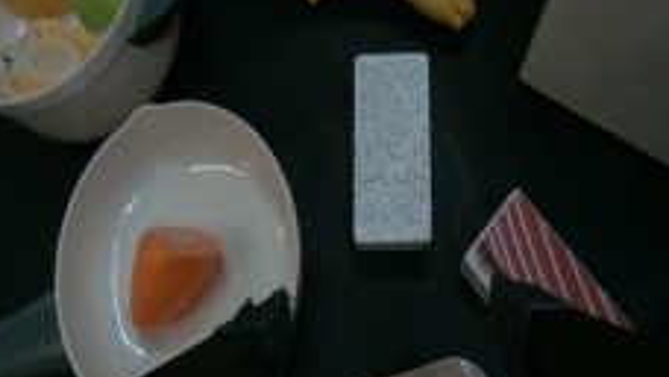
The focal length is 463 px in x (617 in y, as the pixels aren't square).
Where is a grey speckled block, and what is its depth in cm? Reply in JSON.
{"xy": [391, 149], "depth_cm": 19.7}
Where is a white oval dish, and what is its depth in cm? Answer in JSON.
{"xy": [244, 172], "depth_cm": 20.5}
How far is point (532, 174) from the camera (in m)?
0.208
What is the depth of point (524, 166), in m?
0.209
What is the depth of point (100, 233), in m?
0.199
